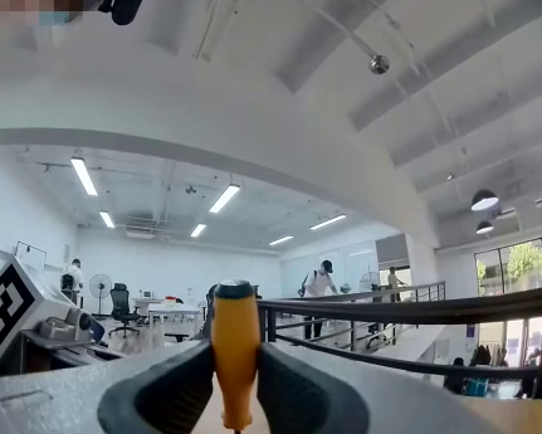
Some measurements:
**Say the depth of the screwdriver near (234,354).**
Looks like 9 centimeters.

**Say the depth of the point at (303,248).**
Looks like 620 centimeters.

**Say the depth of the point at (289,116).**
Looks like 233 centimeters.

**Say the depth of the point at (102,332).**
Looks like 112 centimeters.

